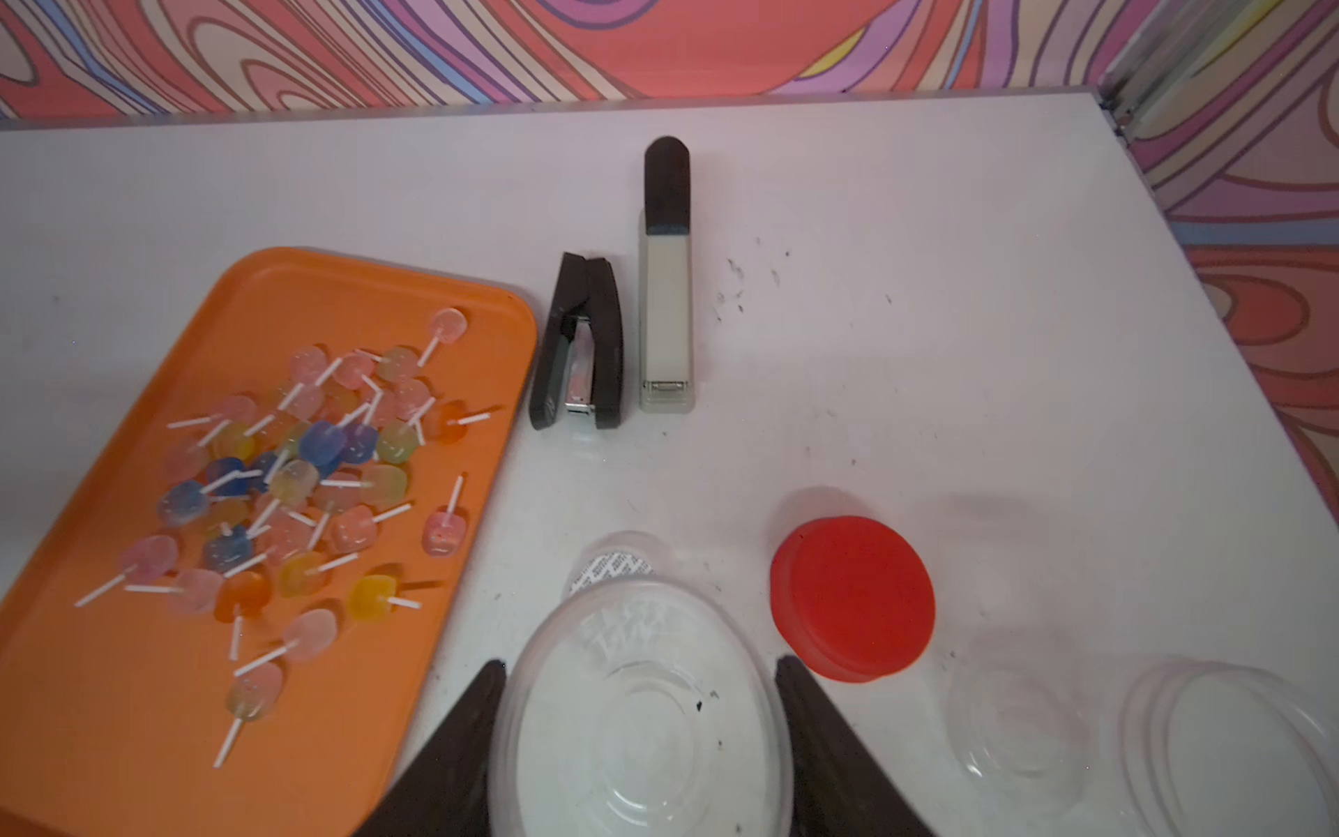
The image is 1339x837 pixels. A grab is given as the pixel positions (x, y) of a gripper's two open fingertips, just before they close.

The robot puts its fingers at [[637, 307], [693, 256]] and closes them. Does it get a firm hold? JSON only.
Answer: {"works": false, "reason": "finger_hits_object"}

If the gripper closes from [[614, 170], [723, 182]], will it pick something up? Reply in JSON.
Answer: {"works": false, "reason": "off_balance"}

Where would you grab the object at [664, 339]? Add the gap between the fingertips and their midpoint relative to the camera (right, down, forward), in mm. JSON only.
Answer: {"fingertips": [[624, 281], [706, 280]], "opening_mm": 50, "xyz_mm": [11, -78, 286]}

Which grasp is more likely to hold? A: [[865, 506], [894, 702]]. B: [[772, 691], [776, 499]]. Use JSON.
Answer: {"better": "A", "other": "slips"}

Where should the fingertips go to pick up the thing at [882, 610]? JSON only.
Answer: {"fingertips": [[810, 502], [872, 705]]}

